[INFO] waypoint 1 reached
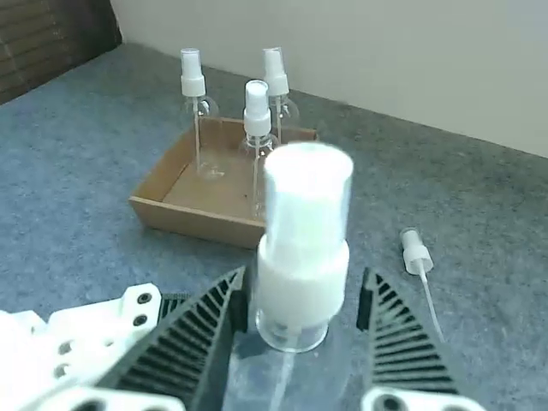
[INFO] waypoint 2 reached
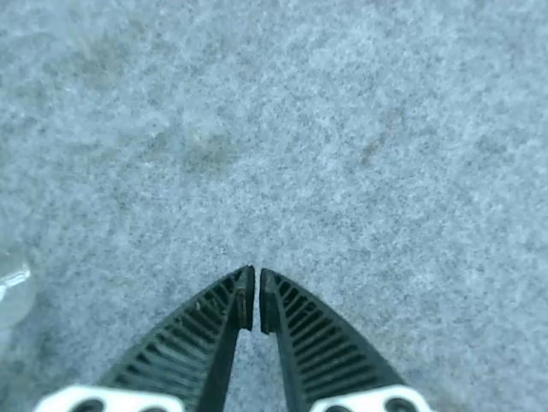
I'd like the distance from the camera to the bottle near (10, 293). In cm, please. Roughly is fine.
Around 14 cm

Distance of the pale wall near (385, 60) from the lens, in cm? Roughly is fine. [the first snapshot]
Around 47 cm

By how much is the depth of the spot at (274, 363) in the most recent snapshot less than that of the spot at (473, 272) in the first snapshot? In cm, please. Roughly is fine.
21 cm

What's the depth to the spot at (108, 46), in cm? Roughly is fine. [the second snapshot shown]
Around 15 cm

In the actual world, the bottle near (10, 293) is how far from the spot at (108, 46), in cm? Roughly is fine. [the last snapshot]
Around 10 cm

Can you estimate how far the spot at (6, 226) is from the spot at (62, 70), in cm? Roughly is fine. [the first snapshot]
Around 36 cm

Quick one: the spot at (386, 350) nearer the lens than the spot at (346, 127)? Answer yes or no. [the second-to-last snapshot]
Yes

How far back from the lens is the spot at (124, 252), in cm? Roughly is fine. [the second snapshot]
Around 14 cm

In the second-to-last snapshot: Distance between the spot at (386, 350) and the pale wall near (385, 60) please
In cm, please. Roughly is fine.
Around 44 cm

